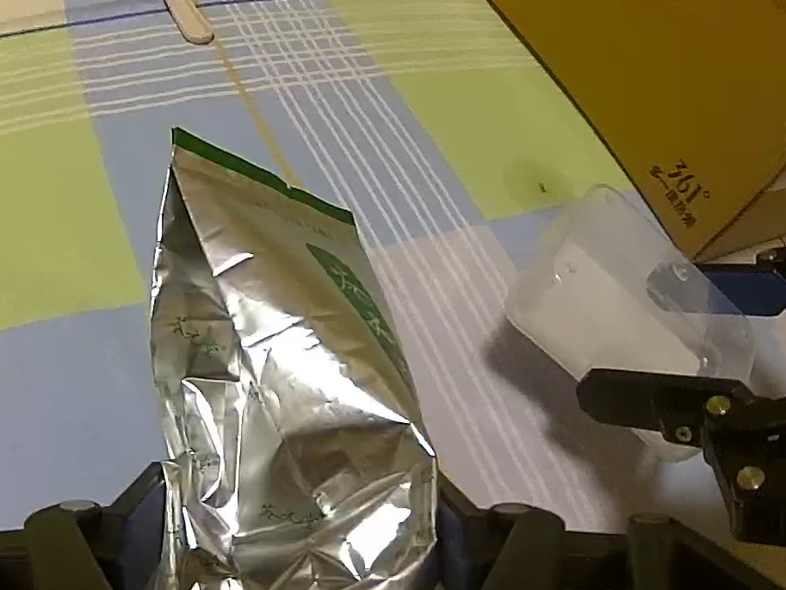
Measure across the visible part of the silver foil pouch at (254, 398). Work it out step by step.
Physical size ~ 5.9 cm
Endpoints: (158, 397), (417, 400)
Apparent size = sqrt((417 - 158)**2 + (400 - 397)**2) = 259 px
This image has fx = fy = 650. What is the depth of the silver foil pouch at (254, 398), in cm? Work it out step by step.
Depth = focal length * physical size / apparent size = 650 * 5.9 / 259 = 14.8 cm
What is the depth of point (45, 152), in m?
0.24
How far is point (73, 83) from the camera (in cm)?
26.3
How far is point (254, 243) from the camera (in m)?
0.15
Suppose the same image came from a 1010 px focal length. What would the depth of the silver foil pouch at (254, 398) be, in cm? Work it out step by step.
Depth = focal length * physical size / apparent size = 1010 * 5.9 / 259 = 23.0 cm
